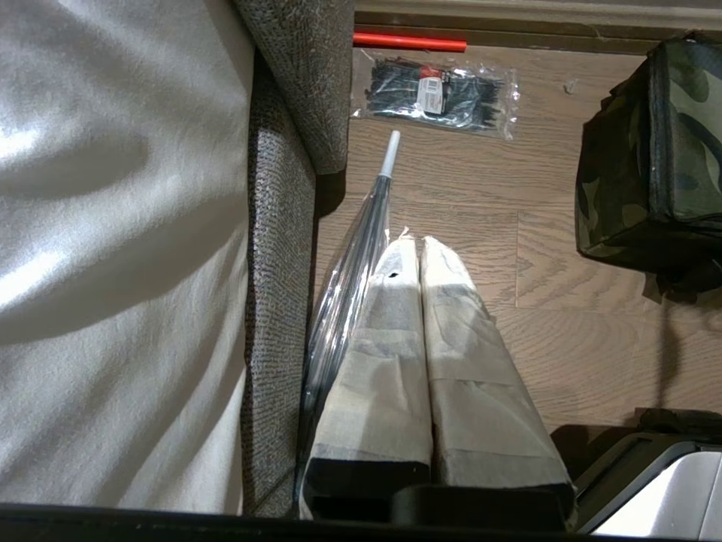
Q1. Find how much deeper the spot at pixel [623, 33] is than the spot at pixel [156, 322] in this image. Measure in centimetres. Use a full sentence.
A1. The depth of the spot at pixel [623, 33] minus the depth of the spot at pixel [156, 322] comes out to 45.4 centimeters.

Q2. Find how much deeper the spot at pixel [241, 96] is than the spot at pixel [103, 214] in this image. Measure in centimetres. Use a full sentence.
A2. The depth of the spot at pixel [241, 96] minus the depth of the spot at pixel [103, 214] comes out to 13.3 centimeters.

Q3. Find how much deeper the spot at pixel [233, 141] is than the spot at pixel [72, 86] in this image. Measure in centimetres. Use a full sentence.
A3. The depth of the spot at pixel [233, 141] minus the depth of the spot at pixel [72, 86] comes out to 13.8 centimeters.

Q4. Depth to the spot at pixel [719, 249], please. Measure in centimetres. Use a full sentence.
A4. The estimated depth of the spot at pixel [719, 249] from the camera is 50.2 centimeters.

Q5. Could you work out the distance between the spot at pixel [72, 86] and the spot at pixel [241, 96], in centimetres? Use a full sentence.
A5. The Euclidean distance from the spot at pixel [72, 86] to the spot at pixel [241, 96] measures 15.5 centimeters.

Q6. In the actual world, the spot at pixel [719, 249] is how far from the spot at pixel [156, 322], in centimetres? Use a full sentence.
A6. The distance of the spot at pixel [719, 249] from the spot at pixel [156, 322] is about 55.4 centimeters.

